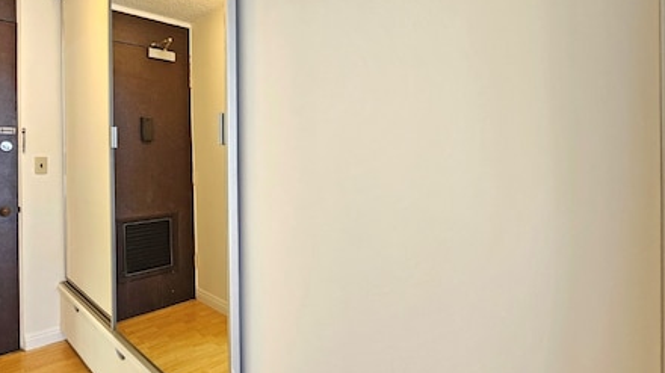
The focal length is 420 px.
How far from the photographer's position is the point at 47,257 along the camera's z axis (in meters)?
2.71

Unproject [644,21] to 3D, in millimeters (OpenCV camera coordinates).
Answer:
(420, -227, 610)

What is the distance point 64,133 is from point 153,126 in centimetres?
129

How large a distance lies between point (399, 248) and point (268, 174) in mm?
476

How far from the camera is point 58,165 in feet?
8.91

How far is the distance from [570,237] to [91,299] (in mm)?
2540

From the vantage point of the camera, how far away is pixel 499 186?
30.0 inches

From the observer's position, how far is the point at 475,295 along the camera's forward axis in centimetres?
81

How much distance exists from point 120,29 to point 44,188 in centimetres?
138

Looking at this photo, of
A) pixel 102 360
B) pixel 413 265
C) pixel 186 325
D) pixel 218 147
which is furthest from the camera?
pixel 102 360

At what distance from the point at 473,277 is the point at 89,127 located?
2.33 meters

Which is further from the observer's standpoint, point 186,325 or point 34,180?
point 34,180

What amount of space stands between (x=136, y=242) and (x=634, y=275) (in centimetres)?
197

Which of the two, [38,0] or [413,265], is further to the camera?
[38,0]

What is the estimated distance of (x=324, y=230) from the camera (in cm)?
107

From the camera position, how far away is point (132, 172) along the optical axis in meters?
2.03

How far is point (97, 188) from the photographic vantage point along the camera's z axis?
7.42 ft

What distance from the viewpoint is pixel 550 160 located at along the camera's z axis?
707mm

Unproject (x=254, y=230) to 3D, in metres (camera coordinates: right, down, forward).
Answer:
(-0.24, 0.13, 1.28)

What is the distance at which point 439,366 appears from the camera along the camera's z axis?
86 centimetres

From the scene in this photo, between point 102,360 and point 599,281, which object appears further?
point 102,360

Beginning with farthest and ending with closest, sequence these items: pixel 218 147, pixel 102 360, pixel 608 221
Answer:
pixel 102 360, pixel 218 147, pixel 608 221

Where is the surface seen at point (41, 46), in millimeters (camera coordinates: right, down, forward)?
(-1994, -960, 2596)
